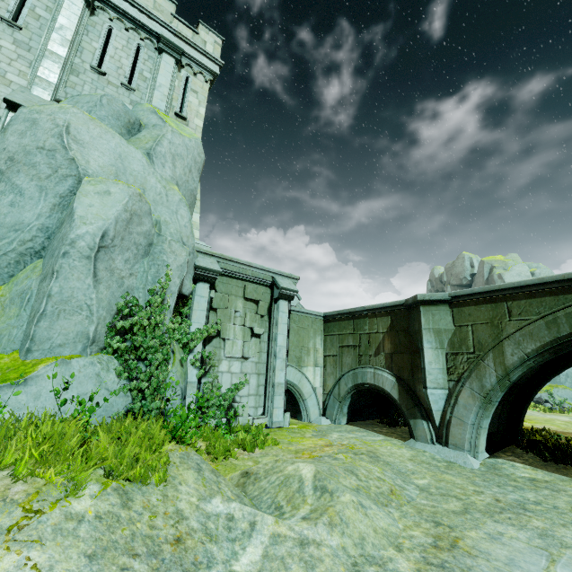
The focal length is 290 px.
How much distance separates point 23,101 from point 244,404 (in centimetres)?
1118

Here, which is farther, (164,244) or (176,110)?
(176,110)

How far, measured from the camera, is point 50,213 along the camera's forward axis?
6845 millimetres

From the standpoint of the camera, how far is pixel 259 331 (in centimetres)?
1112

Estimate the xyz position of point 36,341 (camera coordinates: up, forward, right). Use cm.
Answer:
(-109, 558, -484)

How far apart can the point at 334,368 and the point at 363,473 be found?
699 centimetres

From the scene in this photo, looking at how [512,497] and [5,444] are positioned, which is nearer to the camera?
[5,444]

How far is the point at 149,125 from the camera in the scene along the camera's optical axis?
986cm

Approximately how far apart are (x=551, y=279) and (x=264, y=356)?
9.16 m

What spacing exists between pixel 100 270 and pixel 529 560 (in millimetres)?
8614

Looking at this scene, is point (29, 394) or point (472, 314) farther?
point (472, 314)

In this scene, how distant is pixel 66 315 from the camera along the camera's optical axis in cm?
578

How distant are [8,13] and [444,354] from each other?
17161mm

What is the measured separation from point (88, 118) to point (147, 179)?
196cm

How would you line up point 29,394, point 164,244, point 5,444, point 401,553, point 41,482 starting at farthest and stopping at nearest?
point 164,244 > point 29,394 > point 401,553 > point 5,444 > point 41,482

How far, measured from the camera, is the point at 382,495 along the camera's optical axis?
542 cm

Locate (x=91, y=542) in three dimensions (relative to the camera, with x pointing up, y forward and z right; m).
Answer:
(-2.45, 2.74, -1.85)

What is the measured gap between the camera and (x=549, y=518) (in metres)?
5.10

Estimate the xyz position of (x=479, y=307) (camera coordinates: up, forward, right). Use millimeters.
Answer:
(-671, 8810, 5928)

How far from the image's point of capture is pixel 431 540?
14.0 feet

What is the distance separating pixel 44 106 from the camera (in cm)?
746

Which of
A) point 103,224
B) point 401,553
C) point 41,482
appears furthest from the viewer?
point 103,224

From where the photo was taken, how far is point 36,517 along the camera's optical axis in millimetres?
2687
